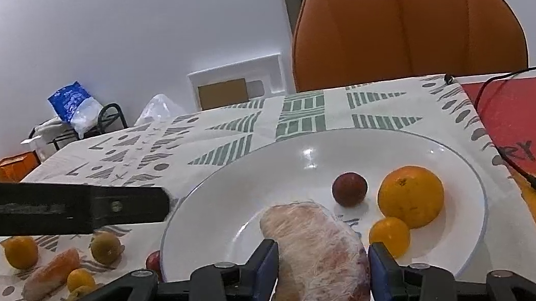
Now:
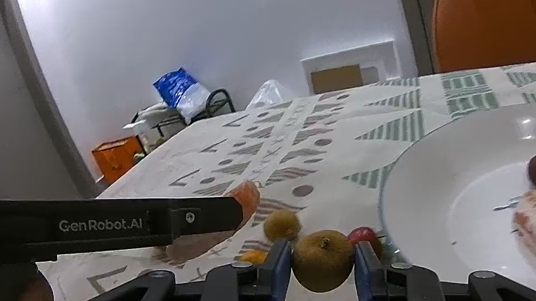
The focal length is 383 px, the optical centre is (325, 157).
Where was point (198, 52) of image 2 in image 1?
[92, 66]
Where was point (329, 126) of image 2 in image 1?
[170, 150]
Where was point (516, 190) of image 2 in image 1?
hidden
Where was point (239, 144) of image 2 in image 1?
[97, 167]
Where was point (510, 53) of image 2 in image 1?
[372, 71]
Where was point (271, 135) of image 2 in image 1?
[123, 159]
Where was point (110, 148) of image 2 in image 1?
[10, 164]
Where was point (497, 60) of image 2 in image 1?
[355, 79]
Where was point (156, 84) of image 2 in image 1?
[51, 99]
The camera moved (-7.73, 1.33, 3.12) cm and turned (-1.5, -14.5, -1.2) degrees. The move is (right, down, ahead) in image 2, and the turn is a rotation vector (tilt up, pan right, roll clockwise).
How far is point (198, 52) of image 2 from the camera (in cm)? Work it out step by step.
Match in image 1: (92, 66)
Lens distortion: too large to triangulate
Depth: about 193.7 cm
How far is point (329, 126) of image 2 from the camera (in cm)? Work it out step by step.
Match in image 1: (170, 150)
Lens distortion: too large to triangulate
Depth: about 44.7 cm
